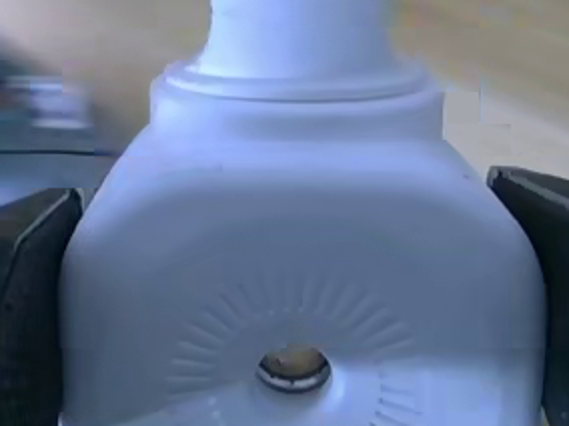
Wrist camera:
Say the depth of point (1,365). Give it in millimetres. The camera is 69 millimetres from point (1,365).
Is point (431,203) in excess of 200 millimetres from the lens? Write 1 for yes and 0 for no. 0
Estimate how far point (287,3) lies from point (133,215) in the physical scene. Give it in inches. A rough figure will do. I get 1 inch.
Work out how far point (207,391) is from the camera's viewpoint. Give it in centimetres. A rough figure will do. Approximately 9 centimetres.
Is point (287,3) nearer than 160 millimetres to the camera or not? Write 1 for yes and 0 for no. 1
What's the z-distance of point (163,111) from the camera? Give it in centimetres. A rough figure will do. Roughly 9 centimetres from the viewpoint.
